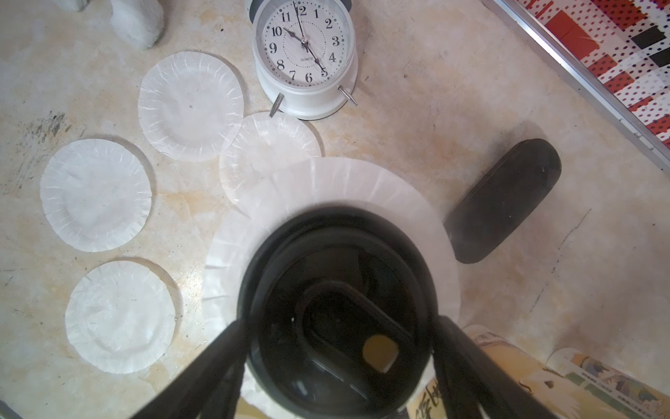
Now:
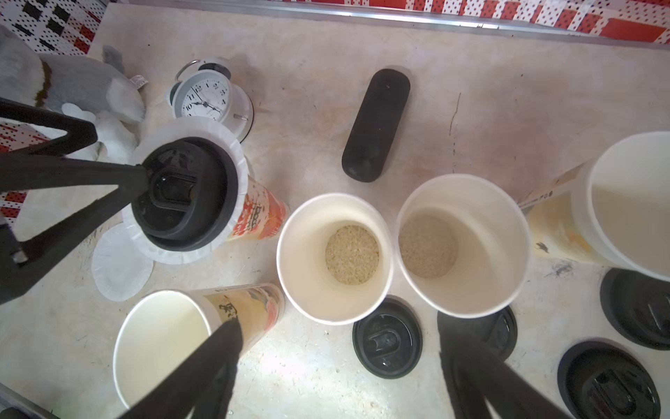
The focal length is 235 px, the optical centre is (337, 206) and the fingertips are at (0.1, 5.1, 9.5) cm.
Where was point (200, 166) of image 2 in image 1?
[403, 306]
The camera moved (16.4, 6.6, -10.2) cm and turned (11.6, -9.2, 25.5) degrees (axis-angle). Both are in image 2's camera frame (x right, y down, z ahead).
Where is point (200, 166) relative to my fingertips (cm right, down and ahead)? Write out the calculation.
Match in image 1: (403, 306)
Lens distortion: small
With the camera's turn undone = (403, 306) rotated by (-11.6, 9.2, -25.5) degrees = (511, 321)
Parallax in x = 511 - 200 = 311 px
Pixels from centre = 511 - 337 = 174 px
Depth = (focal length * move right - pixels from centre * move ahead) / parallax = (235 * 16.4 - 174 * (-10.2)) / 311 = (3854 - (-1774.8)) / 311 = 5628.8 / 311 = 18.1 cm
Right of the camera ≈ -10.6 cm
Down from the camera ≈ -2.9 cm
Offset = (right, down, depth) - fingertips = (-10.6, -2.9, 18.1) - (0.1, 5.1, 9.5) = (-10.7, -8.0, 8.6) cm
Between the fingers? no
